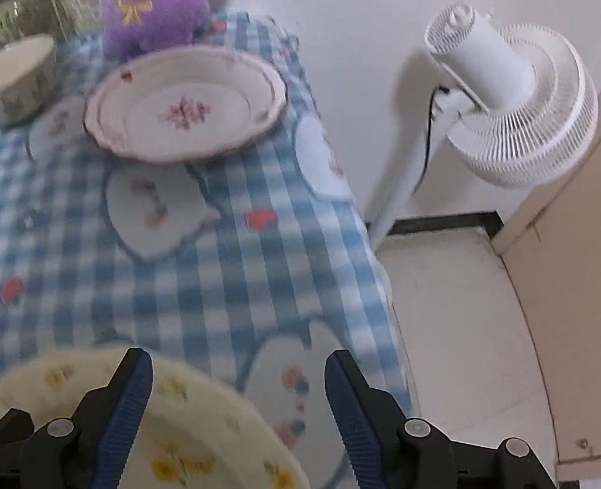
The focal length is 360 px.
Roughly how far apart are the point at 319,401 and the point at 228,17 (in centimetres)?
47.0

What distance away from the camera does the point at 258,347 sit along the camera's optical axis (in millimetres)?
205

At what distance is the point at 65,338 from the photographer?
0.186 meters

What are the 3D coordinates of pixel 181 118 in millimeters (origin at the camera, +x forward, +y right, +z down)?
(296, -102, -114)

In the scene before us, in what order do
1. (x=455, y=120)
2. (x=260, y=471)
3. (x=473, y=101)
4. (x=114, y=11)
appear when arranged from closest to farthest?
(x=260, y=471) → (x=114, y=11) → (x=473, y=101) → (x=455, y=120)

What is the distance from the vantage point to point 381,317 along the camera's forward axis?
0.225 meters

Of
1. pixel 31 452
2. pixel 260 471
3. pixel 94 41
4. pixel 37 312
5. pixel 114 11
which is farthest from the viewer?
pixel 94 41

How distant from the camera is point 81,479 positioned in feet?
0.172

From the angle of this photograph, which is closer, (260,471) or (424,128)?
(260,471)

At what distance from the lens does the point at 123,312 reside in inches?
7.96

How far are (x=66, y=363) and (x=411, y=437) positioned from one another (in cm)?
16.2

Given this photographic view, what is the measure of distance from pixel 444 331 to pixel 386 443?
1045 mm

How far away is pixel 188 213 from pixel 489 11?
654 millimetres

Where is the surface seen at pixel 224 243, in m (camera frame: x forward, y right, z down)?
(0.239, -0.051, -0.001)

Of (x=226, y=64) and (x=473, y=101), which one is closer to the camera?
(x=226, y=64)

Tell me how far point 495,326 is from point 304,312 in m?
1.060

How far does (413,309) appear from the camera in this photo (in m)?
1.032

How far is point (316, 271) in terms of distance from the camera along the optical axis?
0.775ft

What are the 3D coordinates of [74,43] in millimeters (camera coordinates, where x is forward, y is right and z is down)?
(376, -300, -293)

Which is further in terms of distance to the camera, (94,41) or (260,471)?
(94,41)

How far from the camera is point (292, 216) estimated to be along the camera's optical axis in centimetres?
25.7

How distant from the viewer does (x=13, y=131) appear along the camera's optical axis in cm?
28.3

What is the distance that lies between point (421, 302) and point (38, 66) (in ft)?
3.497
